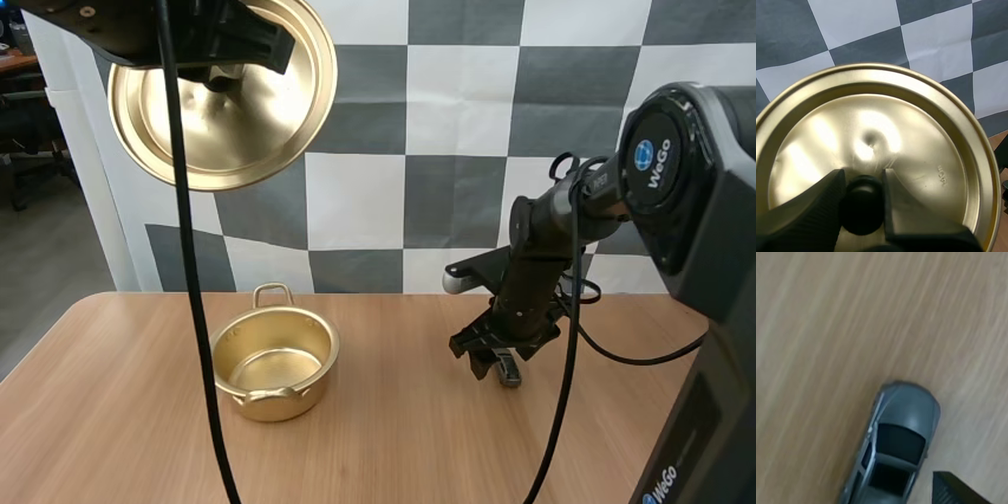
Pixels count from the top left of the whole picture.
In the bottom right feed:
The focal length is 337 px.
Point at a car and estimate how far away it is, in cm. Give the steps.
Pixel: (888, 463)
Opposite edges: (857, 452), (916, 474)
Size in pixels = √((916 - 857)² + (474 - 452)²) = 63 px
Actual size ≈ 2.5 cm
Depth = focal length × actual size / size in pixels = 337 × 2.5 / 63 = 13.4 cm
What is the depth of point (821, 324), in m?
0.136
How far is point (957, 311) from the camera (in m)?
0.140
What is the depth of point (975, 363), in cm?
14.3
